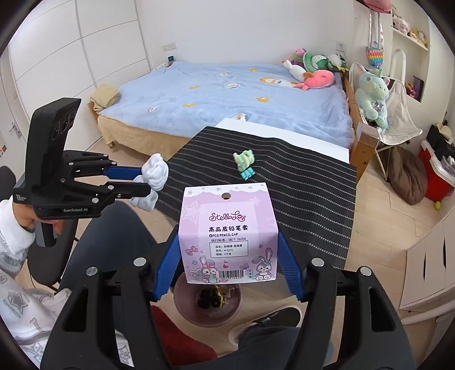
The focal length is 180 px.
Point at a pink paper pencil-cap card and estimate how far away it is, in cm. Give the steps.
Pixel: (227, 233)
Endpoints: (178, 237), (278, 231)
Size in pixels = sqrt((278 - 178)^2 + (237 - 231)^2) = 100 px
Physical size ≈ 6.3 cm
Depth = focal length * physical size / size in pixels = 180 * 6.3 / 100 = 11.3 cm
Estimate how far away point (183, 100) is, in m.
0.866
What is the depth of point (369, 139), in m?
0.338
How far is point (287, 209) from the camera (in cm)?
29.3
